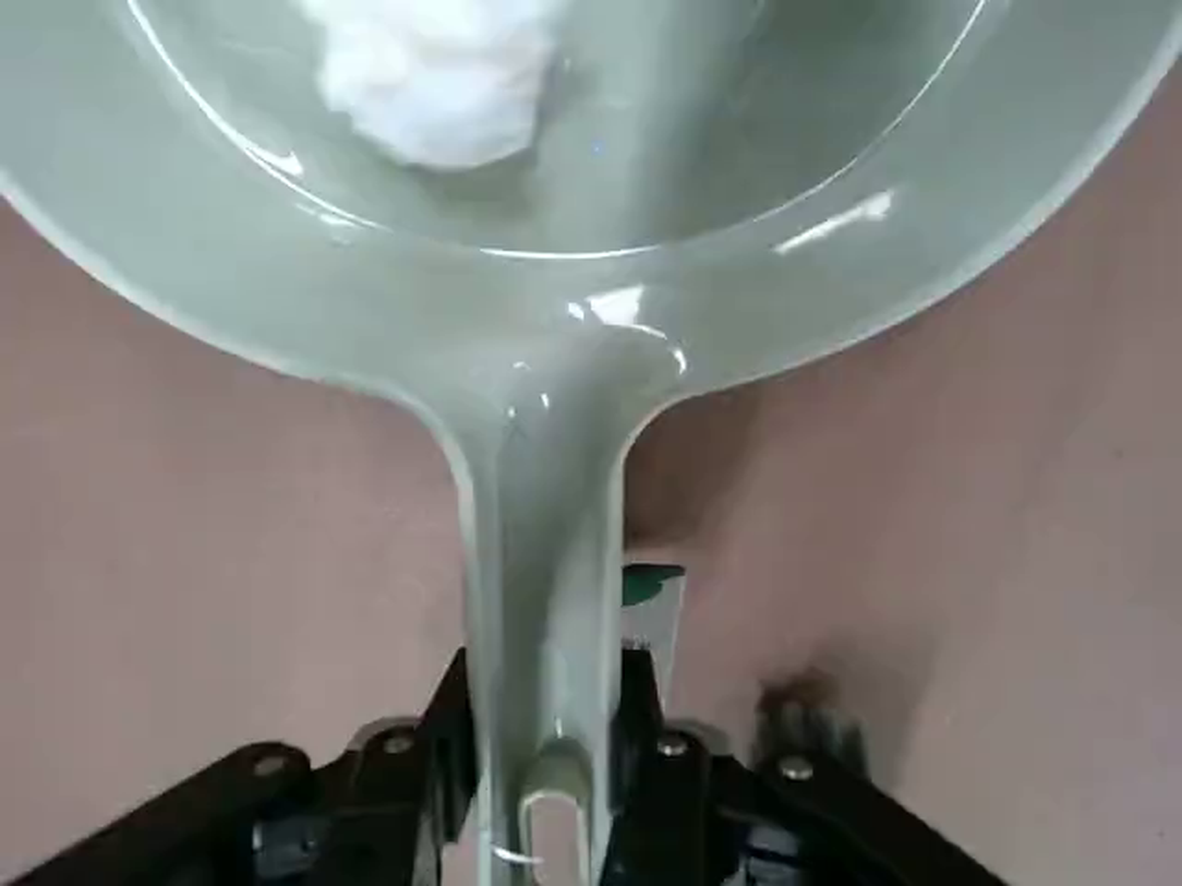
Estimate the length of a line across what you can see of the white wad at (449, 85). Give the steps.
Real size ≈ 5.0 cm
Opposite edges: (318, 85), (543, 85)
Size in pixels = 543 − 318 = 225 px
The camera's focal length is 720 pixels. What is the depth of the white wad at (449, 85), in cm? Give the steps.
Distance from the camera = focal length × real size / size in pixels = 720 × 5.0 / 225 = 16.0 cm
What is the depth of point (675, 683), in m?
0.232
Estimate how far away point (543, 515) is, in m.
0.137
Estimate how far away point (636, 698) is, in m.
0.124
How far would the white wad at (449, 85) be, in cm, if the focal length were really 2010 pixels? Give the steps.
Distance from the camera = focal length × real size / size in pixels = 2010 × 5.0 / 225 = 44.7 cm
